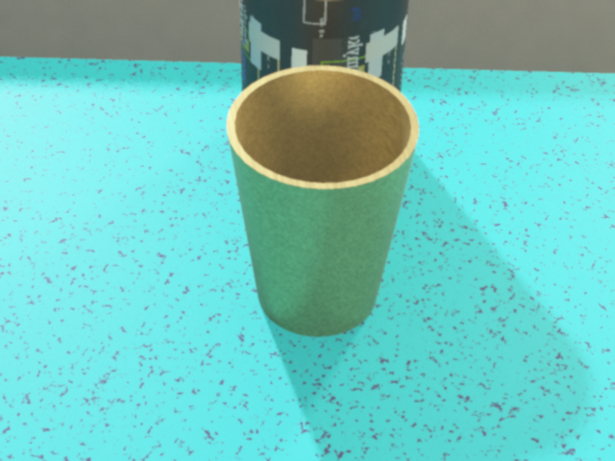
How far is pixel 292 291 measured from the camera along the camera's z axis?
523mm

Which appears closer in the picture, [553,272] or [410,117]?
[410,117]

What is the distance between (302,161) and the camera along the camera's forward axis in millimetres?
547

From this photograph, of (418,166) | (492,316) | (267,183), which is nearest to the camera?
(267,183)

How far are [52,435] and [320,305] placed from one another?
11.6 cm

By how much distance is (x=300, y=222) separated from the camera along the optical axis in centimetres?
48.8

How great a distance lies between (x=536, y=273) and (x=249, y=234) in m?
0.14

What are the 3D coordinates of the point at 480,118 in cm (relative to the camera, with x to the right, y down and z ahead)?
(8.5, -5.5, 64.9)

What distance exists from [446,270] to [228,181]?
0.11 m

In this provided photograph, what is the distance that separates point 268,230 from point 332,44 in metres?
0.10

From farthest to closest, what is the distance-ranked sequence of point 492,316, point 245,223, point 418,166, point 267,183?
point 418,166, point 492,316, point 245,223, point 267,183

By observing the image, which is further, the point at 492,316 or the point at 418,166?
the point at 418,166

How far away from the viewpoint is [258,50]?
0.57 metres

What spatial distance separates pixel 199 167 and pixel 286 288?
0.12 metres

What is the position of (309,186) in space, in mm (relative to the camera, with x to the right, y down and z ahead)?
(1, -16, 472)

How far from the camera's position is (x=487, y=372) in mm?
532

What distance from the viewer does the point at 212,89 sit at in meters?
0.66

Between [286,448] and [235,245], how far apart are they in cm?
11.2

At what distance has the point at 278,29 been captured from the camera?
1.811 feet

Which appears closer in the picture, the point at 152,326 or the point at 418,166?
the point at 152,326

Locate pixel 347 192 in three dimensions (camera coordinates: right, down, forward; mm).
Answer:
(14, -14, 475)

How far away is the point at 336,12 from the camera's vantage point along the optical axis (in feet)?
1.77

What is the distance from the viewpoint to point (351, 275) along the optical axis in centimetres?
51.6
